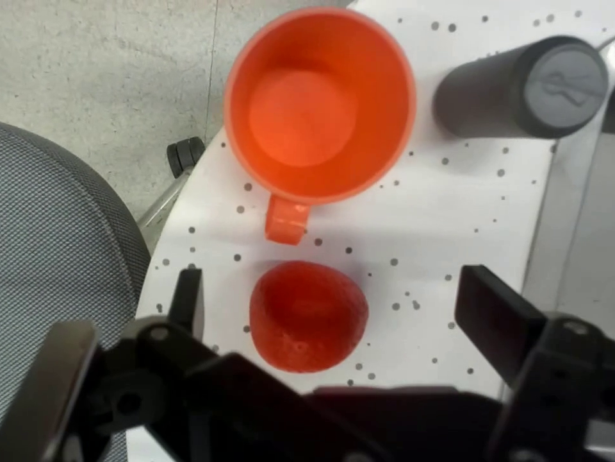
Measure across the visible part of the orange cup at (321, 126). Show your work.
True span ≈ 5.7 cm
Edge pixels: (252, 38), (368, 186)
Span in pixels = sqrt((368 - 252)^2 + (186 - 38)^2) = 188 px
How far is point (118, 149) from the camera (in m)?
0.711
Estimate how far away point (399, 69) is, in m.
0.140
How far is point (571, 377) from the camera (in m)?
0.090
